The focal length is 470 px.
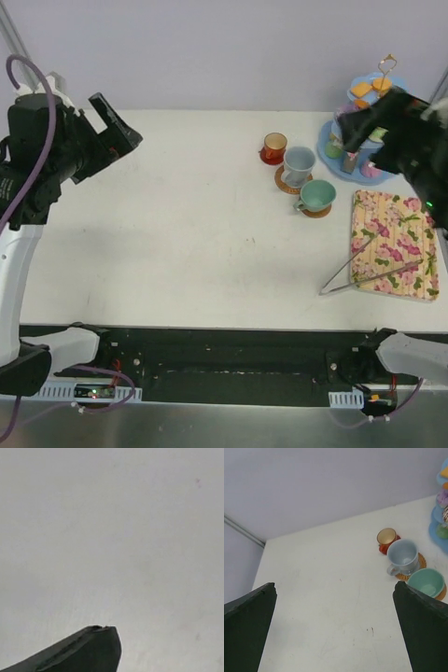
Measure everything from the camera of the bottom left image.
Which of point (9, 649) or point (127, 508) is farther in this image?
point (127, 508)

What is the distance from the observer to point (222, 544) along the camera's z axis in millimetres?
566

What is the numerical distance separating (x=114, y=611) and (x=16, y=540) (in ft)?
0.391

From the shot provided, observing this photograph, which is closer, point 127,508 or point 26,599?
point 26,599

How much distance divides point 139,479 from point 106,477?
3.6cm

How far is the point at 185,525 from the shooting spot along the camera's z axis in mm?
557

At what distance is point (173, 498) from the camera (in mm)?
555

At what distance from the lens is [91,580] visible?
0.521 metres

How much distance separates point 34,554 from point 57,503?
5.8 cm

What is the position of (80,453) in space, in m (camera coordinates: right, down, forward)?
(-0.029, -0.112, 0.532)

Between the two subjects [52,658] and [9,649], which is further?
[9,649]

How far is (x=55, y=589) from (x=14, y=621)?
48mm

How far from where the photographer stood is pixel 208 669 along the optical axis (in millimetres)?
545

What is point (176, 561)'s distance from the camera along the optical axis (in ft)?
1.799

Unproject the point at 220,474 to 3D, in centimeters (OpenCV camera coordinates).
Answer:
(13.1, -10.6, 57.5)

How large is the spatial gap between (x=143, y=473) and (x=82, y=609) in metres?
0.165

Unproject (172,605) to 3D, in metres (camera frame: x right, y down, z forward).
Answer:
(0.068, 0.051, 0.542)

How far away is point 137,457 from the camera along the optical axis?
21.60 inches

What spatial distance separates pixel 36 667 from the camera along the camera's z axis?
11.3 centimetres

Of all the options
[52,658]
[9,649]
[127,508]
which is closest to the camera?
[52,658]

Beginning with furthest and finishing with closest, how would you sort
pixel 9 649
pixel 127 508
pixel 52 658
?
pixel 127 508, pixel 9 649, pixel 52 658

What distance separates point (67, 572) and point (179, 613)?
0.131 m

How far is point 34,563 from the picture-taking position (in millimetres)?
508
